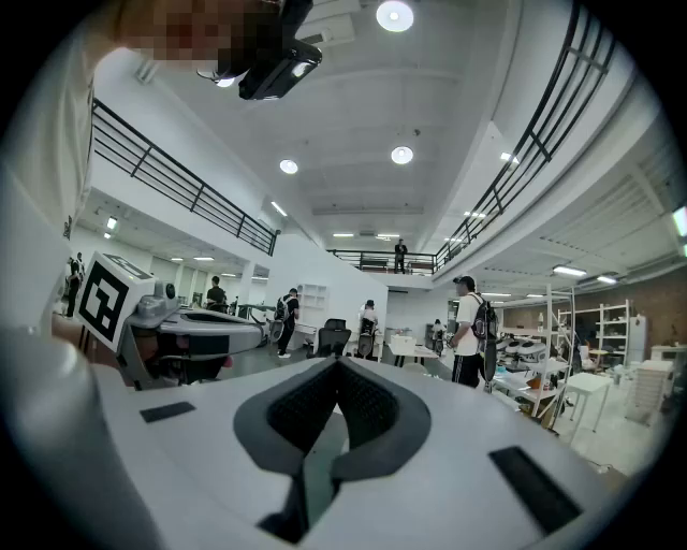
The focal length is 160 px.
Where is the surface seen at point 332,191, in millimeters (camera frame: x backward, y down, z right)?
(-6401, -3672, -389)

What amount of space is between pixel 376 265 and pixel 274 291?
4.047 metres

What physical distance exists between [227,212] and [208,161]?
4.861 feet

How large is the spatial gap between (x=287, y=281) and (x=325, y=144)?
4.577 metres

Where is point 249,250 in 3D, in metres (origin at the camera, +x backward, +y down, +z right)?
(-4.543, -0.838, -2.804)

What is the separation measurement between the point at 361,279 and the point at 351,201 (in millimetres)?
4126

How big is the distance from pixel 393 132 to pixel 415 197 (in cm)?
293.2

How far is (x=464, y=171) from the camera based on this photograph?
10.020 feet

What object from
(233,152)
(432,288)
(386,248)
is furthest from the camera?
(386,248)

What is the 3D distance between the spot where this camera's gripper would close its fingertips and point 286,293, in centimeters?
528.8

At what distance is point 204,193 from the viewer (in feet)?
9.684

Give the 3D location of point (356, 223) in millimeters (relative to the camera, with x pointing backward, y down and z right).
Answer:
(-8340, -2882, 822)

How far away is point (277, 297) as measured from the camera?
513.3 cm

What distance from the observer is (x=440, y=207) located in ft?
15.633

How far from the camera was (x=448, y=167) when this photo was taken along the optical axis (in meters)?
3.591

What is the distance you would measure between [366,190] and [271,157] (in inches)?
149.03

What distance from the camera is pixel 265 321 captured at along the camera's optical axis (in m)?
4.266

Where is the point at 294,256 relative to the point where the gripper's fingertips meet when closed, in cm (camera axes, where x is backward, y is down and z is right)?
(-520.7, -79.4, -156.6)

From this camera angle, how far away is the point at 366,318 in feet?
12.538

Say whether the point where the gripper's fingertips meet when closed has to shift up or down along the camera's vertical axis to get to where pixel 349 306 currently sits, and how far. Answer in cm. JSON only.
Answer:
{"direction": "down", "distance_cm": 75.2}

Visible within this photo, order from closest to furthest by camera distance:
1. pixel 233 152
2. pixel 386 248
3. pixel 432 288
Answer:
pixel 233 152 < pixel 432 288 < pixel 386 248

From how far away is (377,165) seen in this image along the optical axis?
4787mm

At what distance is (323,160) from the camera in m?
4.851

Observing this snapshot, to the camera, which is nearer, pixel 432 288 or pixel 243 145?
pixel 243 145

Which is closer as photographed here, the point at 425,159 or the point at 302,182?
the point at 425,159

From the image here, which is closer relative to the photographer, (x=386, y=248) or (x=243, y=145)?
(x=243, y=145)

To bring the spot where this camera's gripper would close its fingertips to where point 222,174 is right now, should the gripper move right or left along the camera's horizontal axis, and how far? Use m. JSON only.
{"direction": "left", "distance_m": 3.321}
